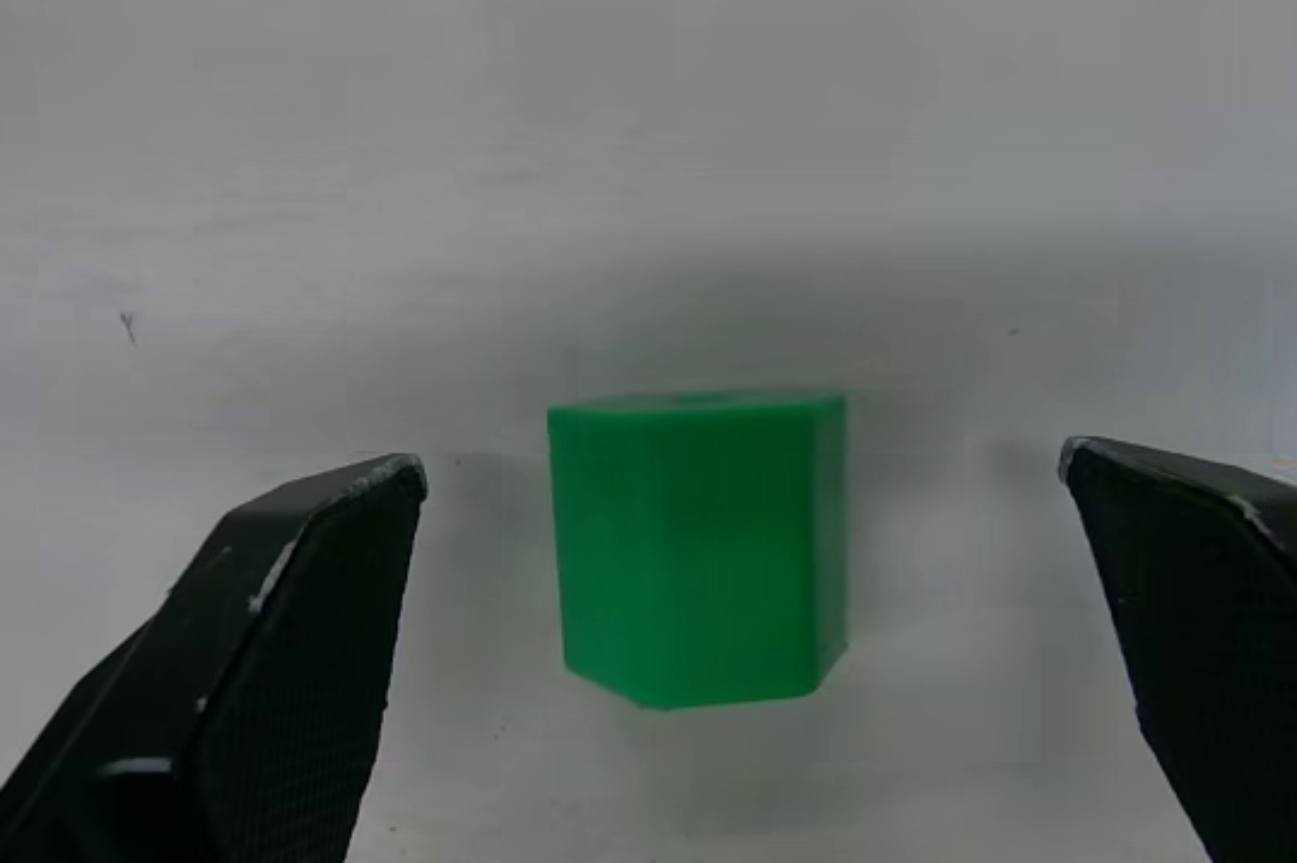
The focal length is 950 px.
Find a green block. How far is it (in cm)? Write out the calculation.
Position in the image: (700, 543)
Edges: (696, 397), (711, 705)
Apparent size = sqrt((711 - 696)^2 + (705 - 397)^2) = 308 px
True size: about 2.9 cm
Depth = focal length * true size / apparent size = 950 * 2.9 / 308 = 8.9 cm
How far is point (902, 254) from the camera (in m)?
0.114
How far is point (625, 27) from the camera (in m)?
0.109
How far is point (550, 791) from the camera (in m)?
0.114
